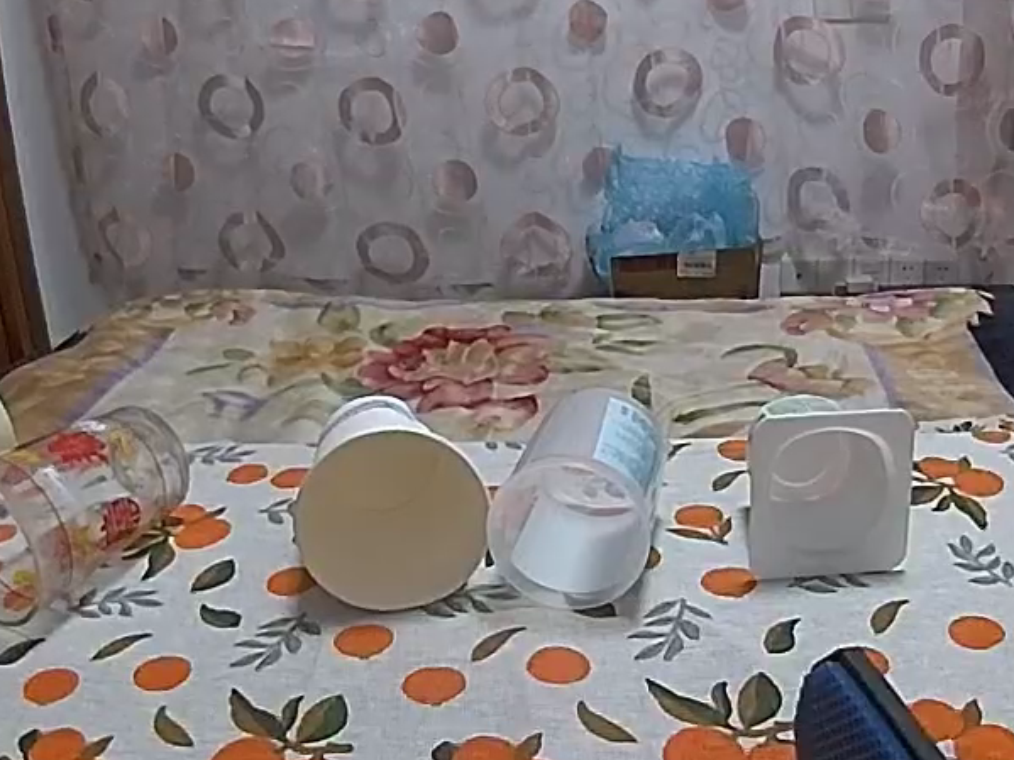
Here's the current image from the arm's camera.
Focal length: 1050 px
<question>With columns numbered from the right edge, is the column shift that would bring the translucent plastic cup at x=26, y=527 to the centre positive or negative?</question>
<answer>negative</answer>
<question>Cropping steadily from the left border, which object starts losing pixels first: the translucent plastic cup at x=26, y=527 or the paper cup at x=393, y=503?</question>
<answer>the translucent plastic cup</answer>
